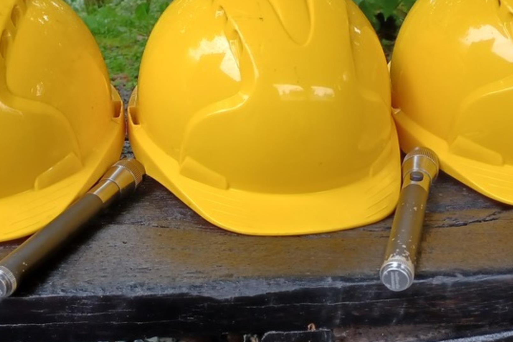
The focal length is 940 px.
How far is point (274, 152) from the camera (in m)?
0.75
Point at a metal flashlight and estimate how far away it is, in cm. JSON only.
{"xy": [62, 229], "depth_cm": 73.2}
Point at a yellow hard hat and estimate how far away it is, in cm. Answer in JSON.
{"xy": [267, 102], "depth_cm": 73.8}
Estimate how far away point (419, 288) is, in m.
0.69
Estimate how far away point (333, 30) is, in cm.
76.0
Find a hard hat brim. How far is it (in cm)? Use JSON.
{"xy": [276, 206], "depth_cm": 76.5}
